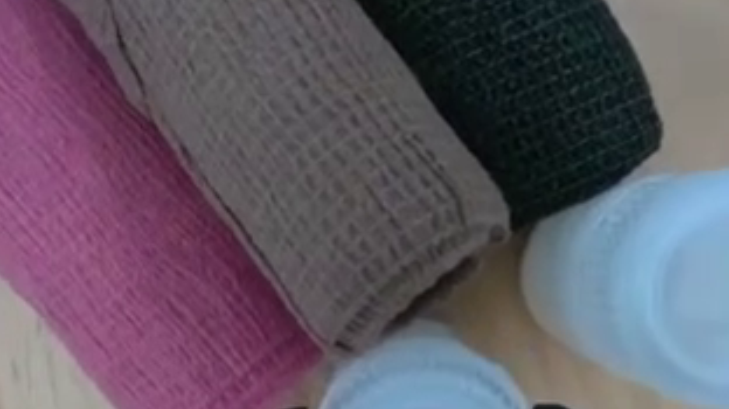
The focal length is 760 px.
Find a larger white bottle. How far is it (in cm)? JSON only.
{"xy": [697, 290], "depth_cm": 9.5}
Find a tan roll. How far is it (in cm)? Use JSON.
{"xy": [241, 94], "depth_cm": 10.6}
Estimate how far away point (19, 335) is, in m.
0.159
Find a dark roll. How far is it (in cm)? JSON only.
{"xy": [475, 24], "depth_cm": 11.5}
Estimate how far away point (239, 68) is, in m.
0.106
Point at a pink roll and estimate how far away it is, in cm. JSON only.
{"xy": [43, 176], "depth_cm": 12.0}
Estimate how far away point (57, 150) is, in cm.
12.0
